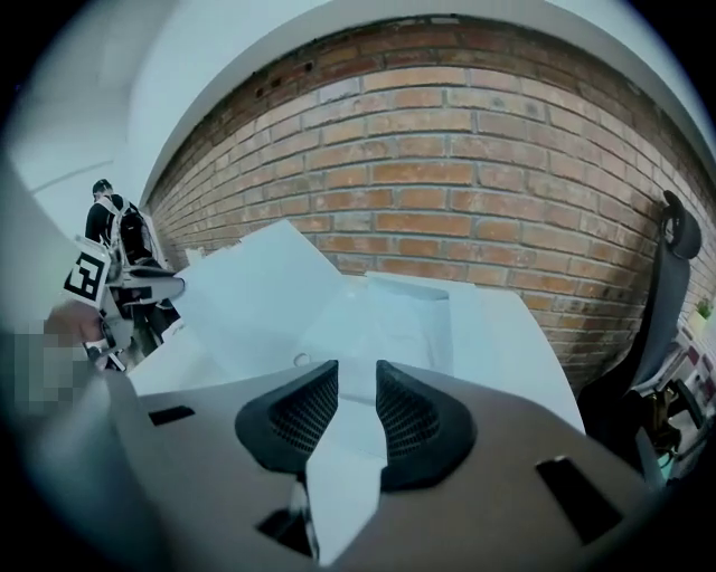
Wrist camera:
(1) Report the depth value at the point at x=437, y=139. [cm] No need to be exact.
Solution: 27 centimetres
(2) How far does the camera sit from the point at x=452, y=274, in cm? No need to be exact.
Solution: 40 centimetres
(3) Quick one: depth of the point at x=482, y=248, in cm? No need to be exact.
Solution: 35 centimetres
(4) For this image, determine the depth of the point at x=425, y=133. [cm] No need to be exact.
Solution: 28 centimetres
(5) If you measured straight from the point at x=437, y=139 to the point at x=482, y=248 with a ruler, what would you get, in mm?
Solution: 268 millimetres
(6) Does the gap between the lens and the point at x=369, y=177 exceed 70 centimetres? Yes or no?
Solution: no
